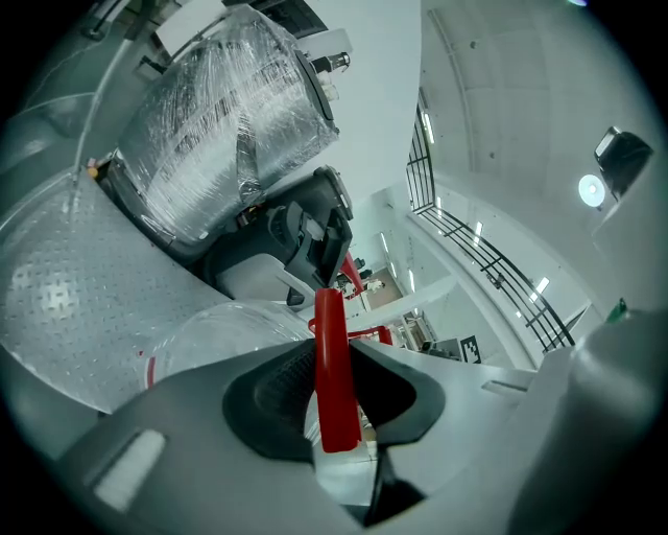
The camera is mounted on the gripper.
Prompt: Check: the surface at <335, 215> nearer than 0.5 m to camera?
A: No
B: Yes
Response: A

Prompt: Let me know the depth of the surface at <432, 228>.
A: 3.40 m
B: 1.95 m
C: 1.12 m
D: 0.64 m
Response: A

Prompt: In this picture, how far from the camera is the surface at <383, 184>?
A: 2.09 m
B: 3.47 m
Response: A

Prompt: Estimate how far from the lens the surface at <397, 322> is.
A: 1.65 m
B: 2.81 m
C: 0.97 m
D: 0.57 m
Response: B

